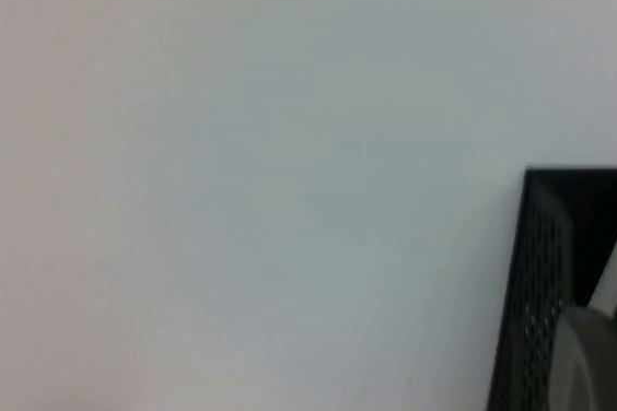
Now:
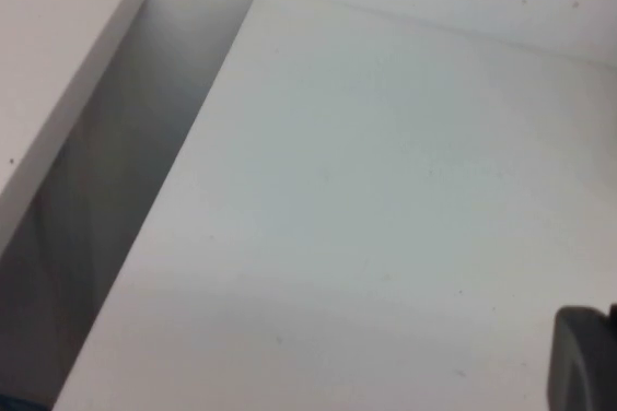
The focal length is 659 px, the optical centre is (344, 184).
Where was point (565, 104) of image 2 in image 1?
out of view
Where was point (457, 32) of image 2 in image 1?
out of view
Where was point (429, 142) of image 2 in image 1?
out of view
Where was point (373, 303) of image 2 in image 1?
out of view
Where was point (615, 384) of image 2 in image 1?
on the gripper
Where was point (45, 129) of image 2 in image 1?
out of view
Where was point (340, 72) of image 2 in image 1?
out of view
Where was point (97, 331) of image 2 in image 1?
out of view
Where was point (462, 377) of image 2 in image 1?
out of view
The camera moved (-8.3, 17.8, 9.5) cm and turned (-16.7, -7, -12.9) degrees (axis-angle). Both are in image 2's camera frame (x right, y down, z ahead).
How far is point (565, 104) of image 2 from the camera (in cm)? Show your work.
Match in image 1: out of view, so can't triangulate
Estimated depth ~ 48.9 cm
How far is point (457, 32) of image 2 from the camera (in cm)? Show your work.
Match in image 1: out of view, so can't triangulate
Estimated depth ~ 54.0 cm
